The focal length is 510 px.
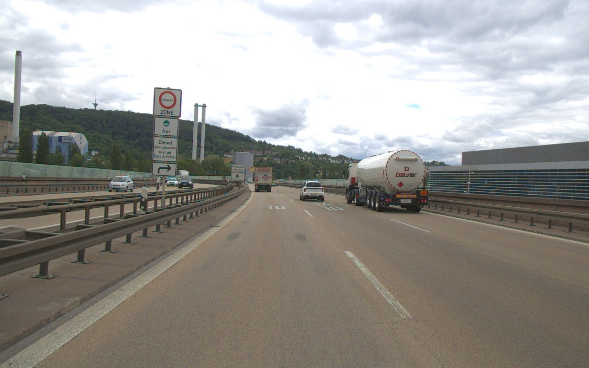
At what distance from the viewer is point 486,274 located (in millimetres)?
9133

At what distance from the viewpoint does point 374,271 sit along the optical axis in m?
9.20

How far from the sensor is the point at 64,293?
663cm

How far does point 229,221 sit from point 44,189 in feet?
83.2

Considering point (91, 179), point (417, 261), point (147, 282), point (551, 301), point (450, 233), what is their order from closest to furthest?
point (551, 301), point (147, 282), point (417, 261), point (450, 233), point (91, 179)

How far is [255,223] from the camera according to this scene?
1993cm

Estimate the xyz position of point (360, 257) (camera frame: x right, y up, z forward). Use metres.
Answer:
(1.41, -1.50, 10.95)

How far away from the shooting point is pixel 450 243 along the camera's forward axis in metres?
13.8

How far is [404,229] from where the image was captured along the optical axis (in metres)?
18.4

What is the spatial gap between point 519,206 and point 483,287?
55.9ft

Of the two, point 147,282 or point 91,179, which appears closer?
point 147,282

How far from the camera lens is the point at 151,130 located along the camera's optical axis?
620 inches

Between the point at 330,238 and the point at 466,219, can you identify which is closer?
the point at 330,238

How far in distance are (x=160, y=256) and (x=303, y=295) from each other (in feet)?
14.2

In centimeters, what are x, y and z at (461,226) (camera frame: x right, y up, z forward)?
(649, -159, 1990)

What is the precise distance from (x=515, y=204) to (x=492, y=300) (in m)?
18.4

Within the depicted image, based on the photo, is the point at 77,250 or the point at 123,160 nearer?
the point at 77,250

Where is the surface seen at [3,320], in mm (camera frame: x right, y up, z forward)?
(-2982, -1336, 5281)

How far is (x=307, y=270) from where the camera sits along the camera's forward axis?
9285 millimetres

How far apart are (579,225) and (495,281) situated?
40.7 ft

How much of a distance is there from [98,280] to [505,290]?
6.11 m

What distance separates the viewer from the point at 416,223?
20.9 m

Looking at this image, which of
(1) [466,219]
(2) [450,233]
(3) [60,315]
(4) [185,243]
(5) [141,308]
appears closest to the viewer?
(3) [60,315]
